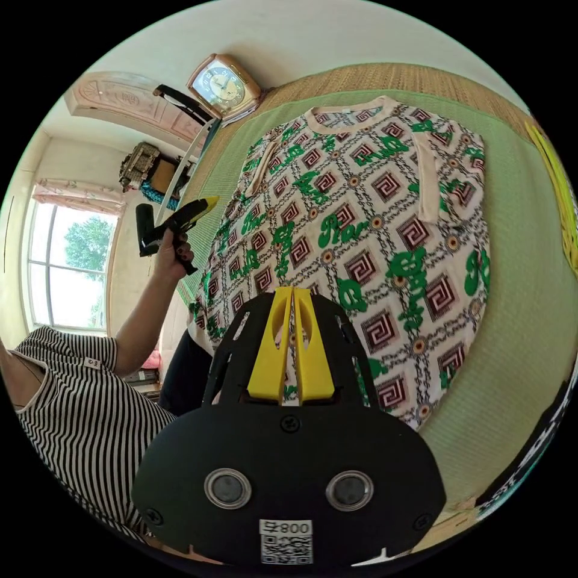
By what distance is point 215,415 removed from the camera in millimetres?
45

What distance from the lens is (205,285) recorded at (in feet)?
1.502

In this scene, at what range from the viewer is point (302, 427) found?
4.3 cm

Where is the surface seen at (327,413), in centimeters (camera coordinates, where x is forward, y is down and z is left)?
(4.7, 4.0, -1.2)

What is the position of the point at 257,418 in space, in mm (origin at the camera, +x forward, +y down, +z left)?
(46, 40, 11)

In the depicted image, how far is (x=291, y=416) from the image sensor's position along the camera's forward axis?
1.85 inches

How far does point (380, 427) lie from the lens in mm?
41

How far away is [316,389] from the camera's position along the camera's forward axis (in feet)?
0.199

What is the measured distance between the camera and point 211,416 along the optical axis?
4.4 centimetres

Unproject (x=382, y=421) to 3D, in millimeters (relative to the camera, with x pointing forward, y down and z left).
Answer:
(43, 44, -31)

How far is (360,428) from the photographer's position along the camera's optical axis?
4.2 cm

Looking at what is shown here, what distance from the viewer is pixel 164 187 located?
4.936 ft
